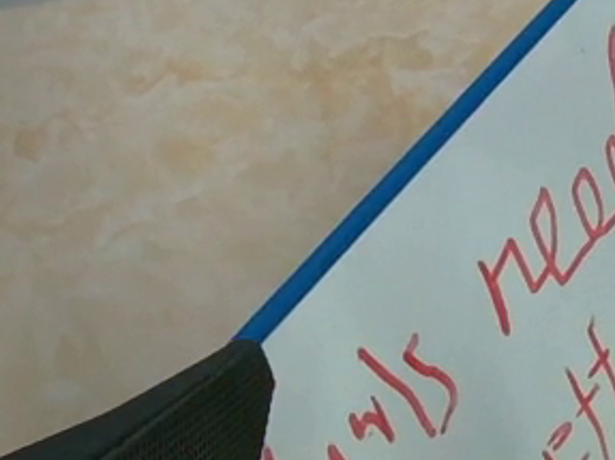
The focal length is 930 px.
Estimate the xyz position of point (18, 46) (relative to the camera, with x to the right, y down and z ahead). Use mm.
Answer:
(-146, -97, 536)

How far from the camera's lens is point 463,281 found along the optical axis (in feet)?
0.97

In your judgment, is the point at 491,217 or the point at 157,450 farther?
the point at 491,217

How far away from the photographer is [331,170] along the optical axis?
49.6 centimetres

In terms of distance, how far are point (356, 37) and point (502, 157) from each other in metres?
0.26

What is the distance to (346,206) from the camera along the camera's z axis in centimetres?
48.5

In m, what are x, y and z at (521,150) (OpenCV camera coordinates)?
(0.072, -0.027, 0.305)

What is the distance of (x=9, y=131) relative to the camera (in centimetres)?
50.9

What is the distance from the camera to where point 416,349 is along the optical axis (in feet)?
0.94

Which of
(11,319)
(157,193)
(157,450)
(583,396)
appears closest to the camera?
(157,450)

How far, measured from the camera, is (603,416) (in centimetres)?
34.9

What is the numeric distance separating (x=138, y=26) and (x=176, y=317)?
179 millimetres

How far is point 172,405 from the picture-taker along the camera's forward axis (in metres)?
0.12

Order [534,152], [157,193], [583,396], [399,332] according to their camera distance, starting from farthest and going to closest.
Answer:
[157,193] > [583,396] > [534,152] > [399,332]

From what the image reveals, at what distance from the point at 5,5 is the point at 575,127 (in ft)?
1.17

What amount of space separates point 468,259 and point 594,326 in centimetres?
7.6

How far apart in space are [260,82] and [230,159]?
0.05 metres

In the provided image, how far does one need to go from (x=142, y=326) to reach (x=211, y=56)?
0.16 m

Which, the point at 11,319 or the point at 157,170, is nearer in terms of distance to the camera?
the point at 11,319

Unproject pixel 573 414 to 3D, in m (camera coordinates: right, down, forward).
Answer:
(0.099, 0.070, 0.337)

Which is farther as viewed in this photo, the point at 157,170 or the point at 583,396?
the point at 157,170

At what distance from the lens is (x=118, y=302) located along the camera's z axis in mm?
460

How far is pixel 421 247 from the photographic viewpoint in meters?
0.28
